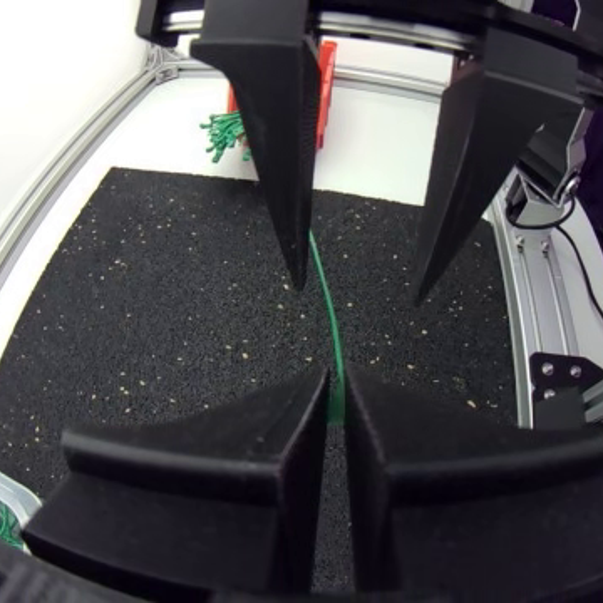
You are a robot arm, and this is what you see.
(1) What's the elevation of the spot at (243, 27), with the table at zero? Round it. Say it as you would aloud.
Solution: thirteen inches
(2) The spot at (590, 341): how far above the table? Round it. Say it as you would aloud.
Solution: zero inches
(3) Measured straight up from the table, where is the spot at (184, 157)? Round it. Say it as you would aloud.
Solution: zero inches
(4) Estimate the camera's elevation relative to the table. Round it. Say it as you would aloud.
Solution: fourteen inches
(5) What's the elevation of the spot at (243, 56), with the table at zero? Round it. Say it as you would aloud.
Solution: thirteen inches
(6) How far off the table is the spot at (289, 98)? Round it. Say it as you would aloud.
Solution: twelve inches
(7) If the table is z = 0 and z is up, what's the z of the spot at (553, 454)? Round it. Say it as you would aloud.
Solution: thirteen inches
